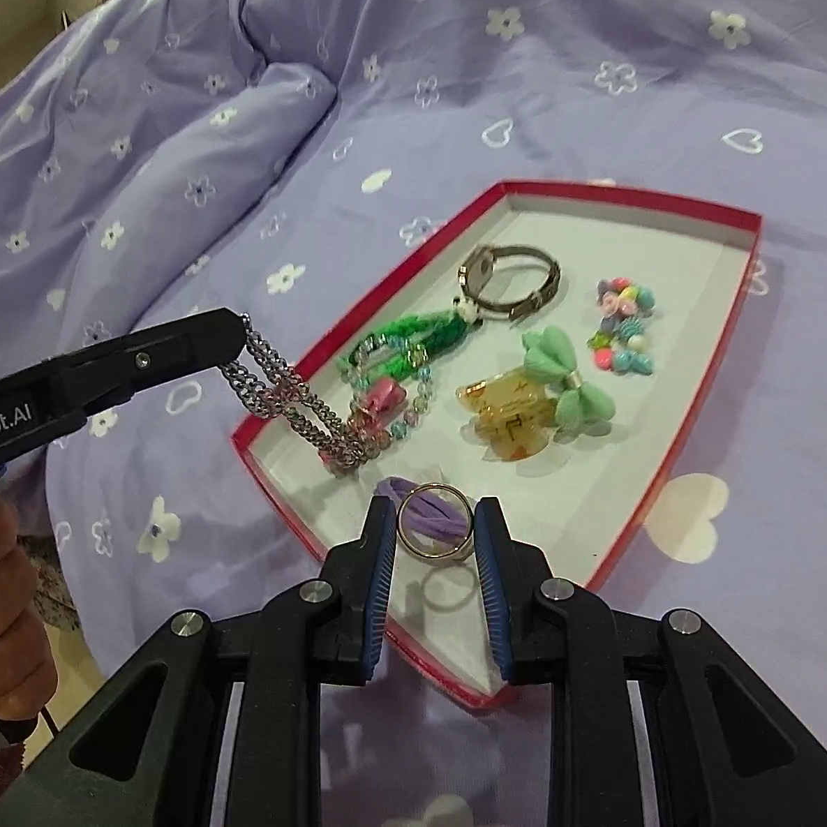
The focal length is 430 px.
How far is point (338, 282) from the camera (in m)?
0.343
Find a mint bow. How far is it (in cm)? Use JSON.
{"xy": [551, 356], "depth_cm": 17.5}
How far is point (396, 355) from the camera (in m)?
0.254
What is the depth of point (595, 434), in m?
0.182
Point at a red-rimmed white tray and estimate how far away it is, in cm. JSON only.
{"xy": [578, 497], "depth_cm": 16.7}
